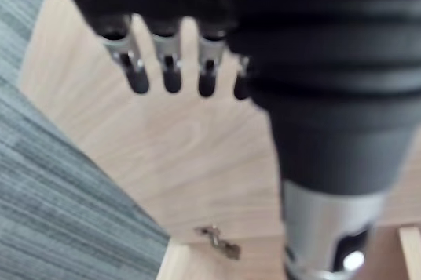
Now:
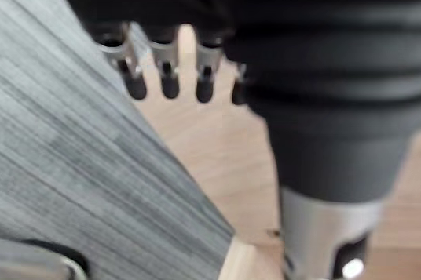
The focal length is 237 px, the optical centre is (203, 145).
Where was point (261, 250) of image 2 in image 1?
[194, 249]
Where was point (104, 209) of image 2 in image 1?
[3, 228]
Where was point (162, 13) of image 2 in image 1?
on the gripper
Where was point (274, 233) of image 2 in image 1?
[202, 231]
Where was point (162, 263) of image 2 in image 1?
[85, 279]
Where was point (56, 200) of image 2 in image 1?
out of view
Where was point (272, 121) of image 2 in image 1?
on the gripper
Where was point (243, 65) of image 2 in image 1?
on the gripper
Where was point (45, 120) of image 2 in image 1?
out of view
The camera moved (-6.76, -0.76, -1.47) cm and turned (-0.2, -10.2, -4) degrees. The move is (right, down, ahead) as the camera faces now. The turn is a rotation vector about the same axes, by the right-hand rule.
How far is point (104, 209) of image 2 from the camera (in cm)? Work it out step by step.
Same point in image 1: (3, 228)
Lens distortion: small
Corrected for the turn = (3, 228) rotated by (0.2, 10.2, 4) degrees = (62, 206)
Disparity in x = 62 − 104 = -42 px
Pixels from centre = 62 − 203 = -141 px
Depth = (focal length × move right − pixels from centre × move ahead) / disparity = (237 × (-6.76) − (-141) × (-1.47)) / (-42) = (-1602.12 − 207.27) / (-42) = -1809.39 / (-42) = 43.1 cm
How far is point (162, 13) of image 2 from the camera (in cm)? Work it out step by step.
Same point in image 1: it moves with the camera, so can't triangulate
Estimated depth ≈ 6.4 cm
